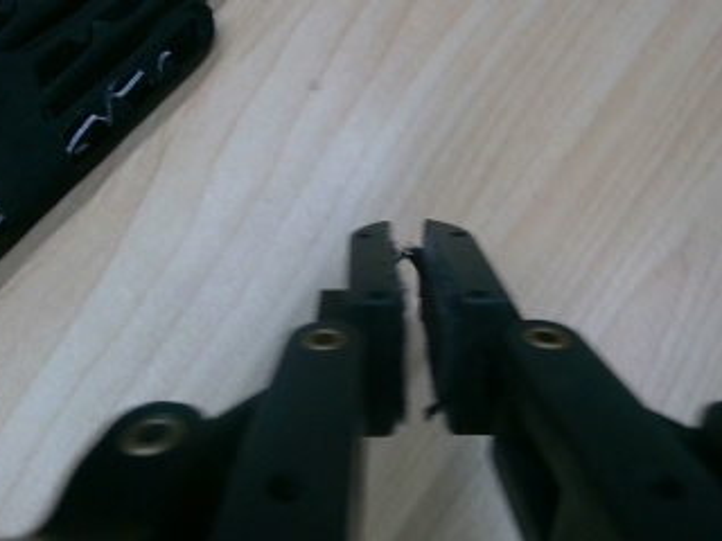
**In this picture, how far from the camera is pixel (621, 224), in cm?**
Estimated at 13 cm.

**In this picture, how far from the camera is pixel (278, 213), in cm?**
Estimated at 14 cm.

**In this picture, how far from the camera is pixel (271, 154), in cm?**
Estimated at 15 cm.

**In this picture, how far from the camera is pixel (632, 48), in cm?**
Estimated at 15 cm.

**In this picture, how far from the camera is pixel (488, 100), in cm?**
Estimated at 15 cm.

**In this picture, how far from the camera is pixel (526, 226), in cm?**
Estimated at 13 cm.

